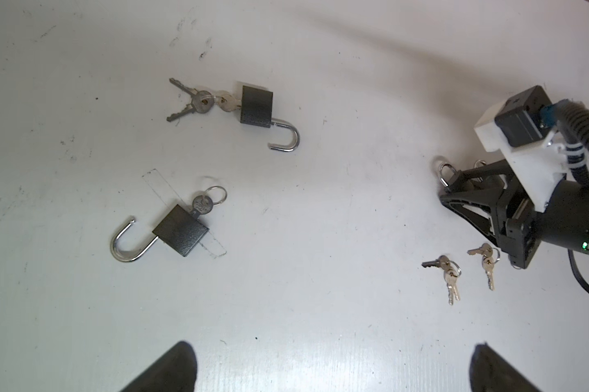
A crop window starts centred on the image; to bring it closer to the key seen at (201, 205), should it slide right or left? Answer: left
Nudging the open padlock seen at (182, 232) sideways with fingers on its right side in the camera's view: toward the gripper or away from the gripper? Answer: away from the gripper
